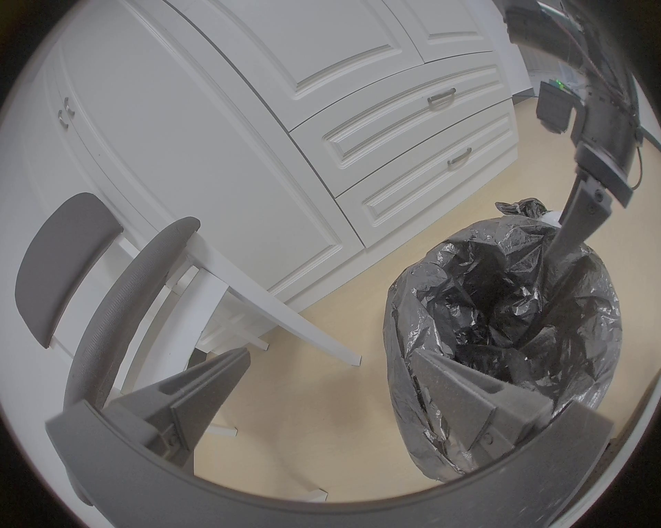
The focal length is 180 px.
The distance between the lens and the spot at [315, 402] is 37.9 cm.
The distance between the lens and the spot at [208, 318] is 16.4 cm.
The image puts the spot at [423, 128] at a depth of 35.1 cm.
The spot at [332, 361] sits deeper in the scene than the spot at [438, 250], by 25.3 cm.
